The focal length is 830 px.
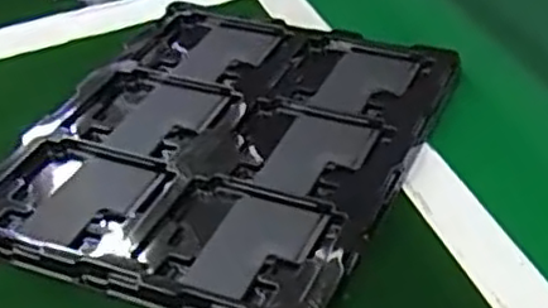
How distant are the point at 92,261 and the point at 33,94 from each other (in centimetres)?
25.7

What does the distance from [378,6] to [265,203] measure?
0.616 metres

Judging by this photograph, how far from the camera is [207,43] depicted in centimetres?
75.9

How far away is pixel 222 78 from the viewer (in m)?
0.707

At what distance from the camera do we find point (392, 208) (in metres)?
0.567

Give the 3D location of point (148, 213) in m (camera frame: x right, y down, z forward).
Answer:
(-0.087, 0.042, 0.583)

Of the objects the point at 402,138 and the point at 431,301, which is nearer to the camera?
the point at 431,301

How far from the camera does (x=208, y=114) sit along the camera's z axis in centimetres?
66.9

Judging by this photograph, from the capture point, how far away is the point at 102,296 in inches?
21.11

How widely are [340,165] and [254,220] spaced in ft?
0.266

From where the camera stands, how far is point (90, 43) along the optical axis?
786 mm

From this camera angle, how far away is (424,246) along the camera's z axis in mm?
532

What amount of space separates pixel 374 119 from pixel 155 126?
173 millimetres

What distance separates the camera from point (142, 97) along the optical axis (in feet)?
2.289

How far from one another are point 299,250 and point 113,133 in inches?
7.88

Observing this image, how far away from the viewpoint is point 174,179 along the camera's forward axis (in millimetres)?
606

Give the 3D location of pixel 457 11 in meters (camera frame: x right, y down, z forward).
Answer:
(0.260, -0.201, 1.158)

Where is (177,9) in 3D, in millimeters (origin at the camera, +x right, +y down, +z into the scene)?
(-91, -136, 792)

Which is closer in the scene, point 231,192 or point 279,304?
point 279,304

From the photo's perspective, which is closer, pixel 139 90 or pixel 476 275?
pixel 476 275

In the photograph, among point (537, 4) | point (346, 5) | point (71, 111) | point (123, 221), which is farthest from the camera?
point (537, 4)

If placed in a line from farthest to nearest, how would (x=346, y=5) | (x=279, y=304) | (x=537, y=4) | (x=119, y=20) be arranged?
(x=537, y=4) → (x=346, y=5) → (x=119, y=20) → (x=279, y=304)

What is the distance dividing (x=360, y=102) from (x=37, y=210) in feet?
0.852
